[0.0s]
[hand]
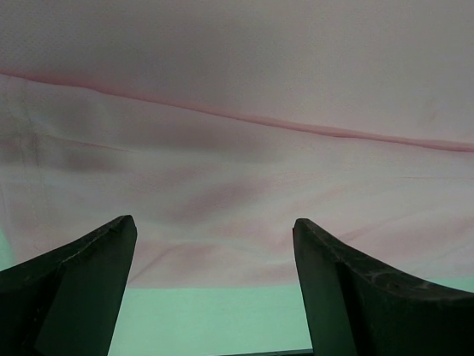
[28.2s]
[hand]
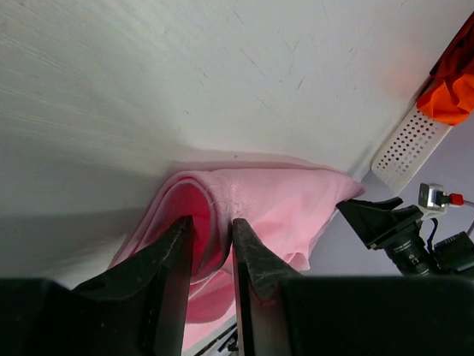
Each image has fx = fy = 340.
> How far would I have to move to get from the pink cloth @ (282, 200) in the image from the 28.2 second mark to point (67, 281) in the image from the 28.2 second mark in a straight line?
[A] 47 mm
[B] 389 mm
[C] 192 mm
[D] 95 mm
C
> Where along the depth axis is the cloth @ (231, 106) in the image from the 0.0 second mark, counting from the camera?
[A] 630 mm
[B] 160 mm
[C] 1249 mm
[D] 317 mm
B
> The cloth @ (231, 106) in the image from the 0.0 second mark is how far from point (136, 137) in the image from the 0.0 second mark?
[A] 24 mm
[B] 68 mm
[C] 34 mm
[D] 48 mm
D
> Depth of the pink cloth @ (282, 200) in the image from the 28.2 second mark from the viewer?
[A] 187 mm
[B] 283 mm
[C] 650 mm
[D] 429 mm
B
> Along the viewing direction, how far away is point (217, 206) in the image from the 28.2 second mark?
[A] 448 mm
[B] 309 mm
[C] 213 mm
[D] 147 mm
D
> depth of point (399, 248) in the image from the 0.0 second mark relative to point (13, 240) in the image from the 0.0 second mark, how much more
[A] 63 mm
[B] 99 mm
A
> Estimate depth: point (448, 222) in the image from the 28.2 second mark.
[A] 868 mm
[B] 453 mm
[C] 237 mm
A
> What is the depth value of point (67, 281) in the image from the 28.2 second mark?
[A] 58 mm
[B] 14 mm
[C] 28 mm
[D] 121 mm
D
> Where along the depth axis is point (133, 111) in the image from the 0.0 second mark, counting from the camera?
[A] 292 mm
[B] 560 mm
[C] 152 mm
C
